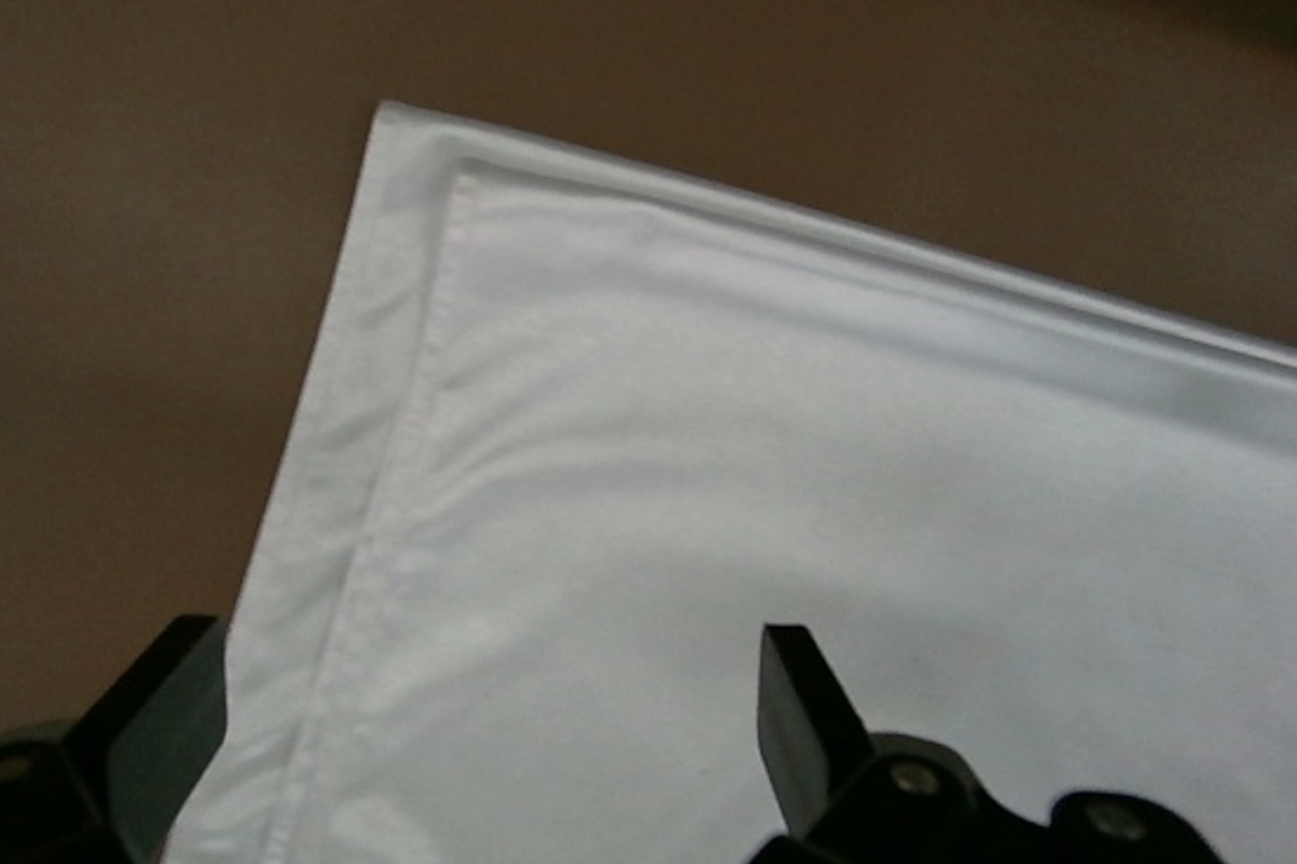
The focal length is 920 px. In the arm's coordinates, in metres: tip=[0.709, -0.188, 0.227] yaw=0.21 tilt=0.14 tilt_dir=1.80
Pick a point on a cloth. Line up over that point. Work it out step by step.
Cloth: at (629, 415)
Going straight down, the gripper lands at: (530, 494)
Gap right in the image ~ 0.043 m
Gap up in the image ~ 0.034 m
Image right, in the arm's axes = (cos(yaw), sin(yaw)) = (cos(0.21), sin(0.21)) = (0.978, 0.208)
Image up, in the arm's axes = (-sin(yaw), cos(yaw)) = (-0.208, 0.978)
Move = gap right * image right + gap up * image up = 0.043 * (0.978, 0.208) + 0.034 * (-0.208, 0.978) = (0.035, 0.042) m
Target = tip + move = (0.709, -0.188) + (0.035, 0.042) = (0.744, -0.146) m
Distance to move = sqrt(0.035**2 + 0.042**2) = 0.055 m
Lined up before moving (within 0.02 m)? 0.055 >= 0.02, so no
